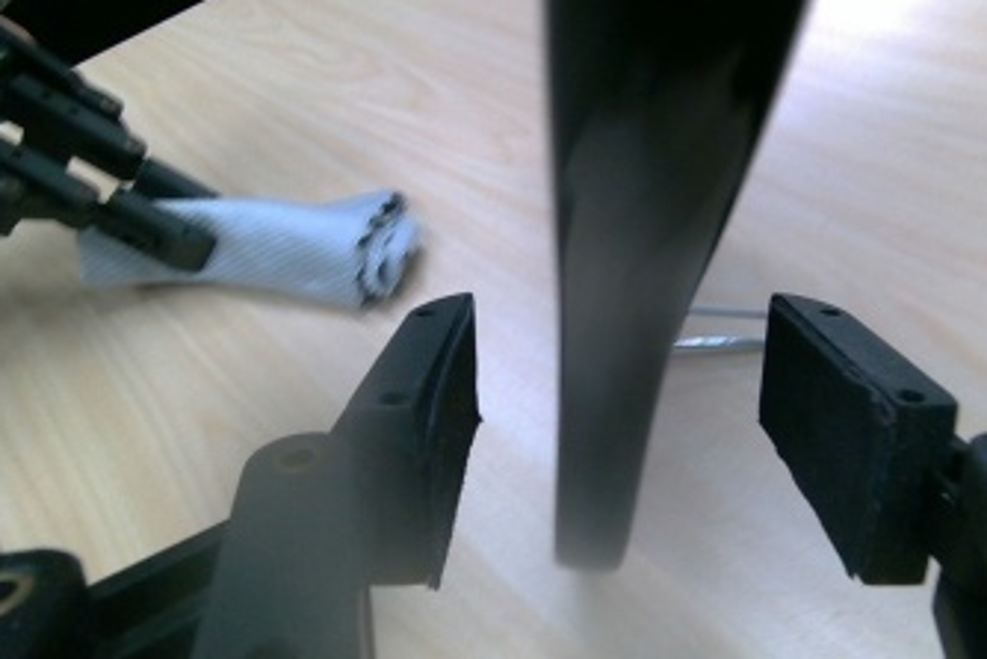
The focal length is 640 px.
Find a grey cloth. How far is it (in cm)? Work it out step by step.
Location: (326, 252)
Opposite edges: (81, 258), (418, 248)
Apparent size = sqrt((418 - 81)^2 + (258 - 248)^2) = 337 px
Actual size ≈ 13.6 cm
Distance = focal length * actual size / apparent size = 640 * 13.6 / 337 = 25.8 cm
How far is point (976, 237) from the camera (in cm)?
22.7
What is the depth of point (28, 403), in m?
0.252
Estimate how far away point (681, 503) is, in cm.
18.4
